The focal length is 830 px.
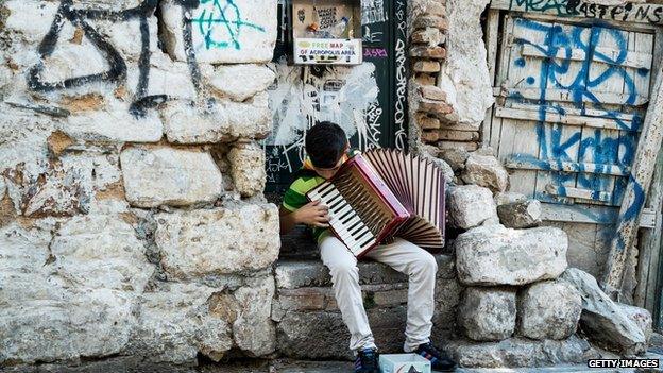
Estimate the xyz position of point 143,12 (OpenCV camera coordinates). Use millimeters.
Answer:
(-909, -844, 4004)

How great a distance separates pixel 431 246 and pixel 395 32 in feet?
5.02

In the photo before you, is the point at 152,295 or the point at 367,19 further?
the point at 367,19

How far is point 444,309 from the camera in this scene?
15.6 feet

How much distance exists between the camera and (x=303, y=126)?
17.0ft

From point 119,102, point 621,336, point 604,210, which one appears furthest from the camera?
point 604,210

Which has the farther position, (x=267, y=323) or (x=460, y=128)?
(x=460, y=128)

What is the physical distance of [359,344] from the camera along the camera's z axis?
4.19 metres

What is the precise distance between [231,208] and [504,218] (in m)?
1.67

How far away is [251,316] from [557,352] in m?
1.74

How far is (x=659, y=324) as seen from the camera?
6.05 metres

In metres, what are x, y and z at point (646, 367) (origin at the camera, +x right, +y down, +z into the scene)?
(1.80, 1.03, 4.71)

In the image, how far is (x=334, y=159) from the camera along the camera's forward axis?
433 centimetres

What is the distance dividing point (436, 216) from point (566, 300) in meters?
0.92

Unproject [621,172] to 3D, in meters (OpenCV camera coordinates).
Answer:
(2.04, -0.10, 5.81)

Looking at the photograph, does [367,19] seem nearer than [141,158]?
No

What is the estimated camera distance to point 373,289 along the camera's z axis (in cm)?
461

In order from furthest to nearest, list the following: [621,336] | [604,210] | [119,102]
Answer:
[604,210] → [621,336] → [119,102]

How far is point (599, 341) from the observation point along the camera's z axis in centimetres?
496

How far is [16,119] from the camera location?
3.81m

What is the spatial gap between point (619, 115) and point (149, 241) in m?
3.45

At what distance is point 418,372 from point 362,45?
7.17ft

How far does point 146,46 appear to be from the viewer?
13.2 feet
